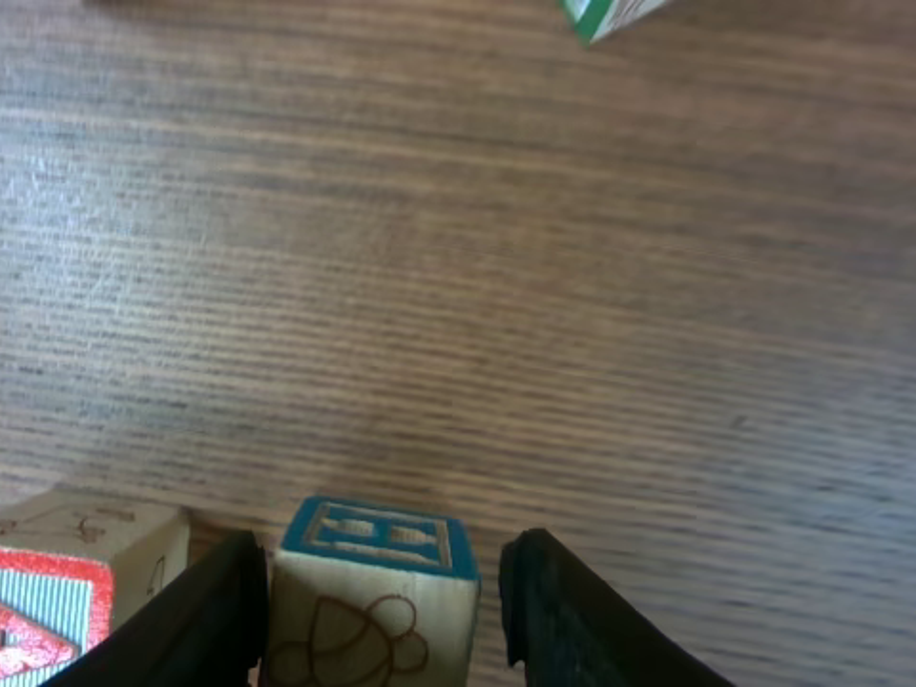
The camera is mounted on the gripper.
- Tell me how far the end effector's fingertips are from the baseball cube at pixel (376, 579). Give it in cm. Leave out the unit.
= 1.5
